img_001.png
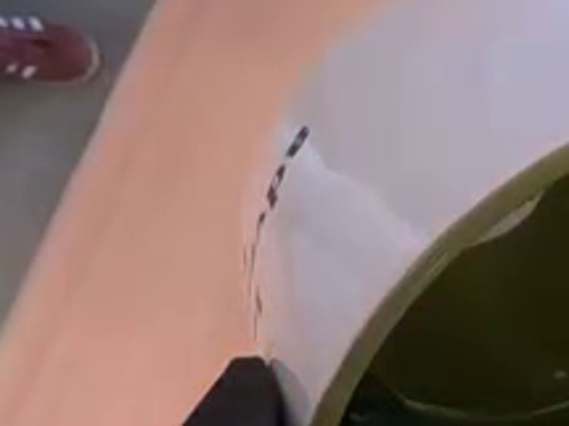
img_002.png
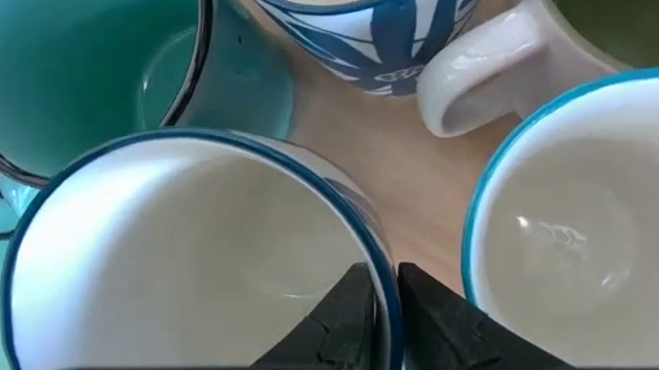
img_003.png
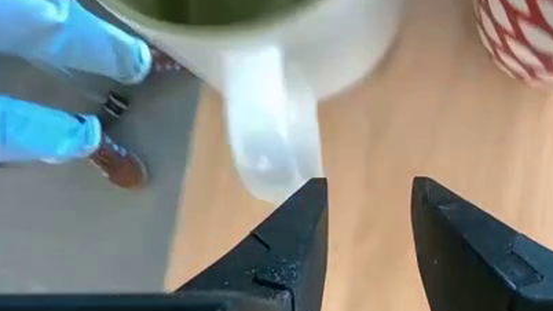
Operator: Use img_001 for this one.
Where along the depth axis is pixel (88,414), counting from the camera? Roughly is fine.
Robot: I'd estimate 0.21 metres.
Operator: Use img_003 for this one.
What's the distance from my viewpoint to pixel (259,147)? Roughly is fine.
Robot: It's about 0.11 metres away.
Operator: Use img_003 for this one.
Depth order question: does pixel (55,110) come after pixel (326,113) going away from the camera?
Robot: yep
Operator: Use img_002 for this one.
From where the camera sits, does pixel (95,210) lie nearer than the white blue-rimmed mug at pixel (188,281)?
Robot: yep
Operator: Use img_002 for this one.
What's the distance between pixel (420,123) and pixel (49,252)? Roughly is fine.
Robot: approx 0.16 metres
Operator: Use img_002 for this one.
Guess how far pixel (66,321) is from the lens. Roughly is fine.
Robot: It's 0.12 metres away.
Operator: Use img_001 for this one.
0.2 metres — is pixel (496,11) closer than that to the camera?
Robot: yep
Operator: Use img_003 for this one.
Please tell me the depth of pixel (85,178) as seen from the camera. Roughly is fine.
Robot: Maybe 1.13 metres.
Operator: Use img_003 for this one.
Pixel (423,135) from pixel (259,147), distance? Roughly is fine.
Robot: Somewhere around 0.08 metres.
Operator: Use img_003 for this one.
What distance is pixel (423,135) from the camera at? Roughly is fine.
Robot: Roughly 0.17 metres from the viewpoint.
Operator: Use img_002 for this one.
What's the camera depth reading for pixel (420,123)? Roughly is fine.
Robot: Close to 0.21 metres.
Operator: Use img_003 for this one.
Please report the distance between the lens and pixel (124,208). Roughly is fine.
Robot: Roughly 1.10 metres from the viewpoint.
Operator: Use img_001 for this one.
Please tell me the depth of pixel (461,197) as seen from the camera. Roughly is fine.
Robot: It's roughly 0.08 metres from the lens.
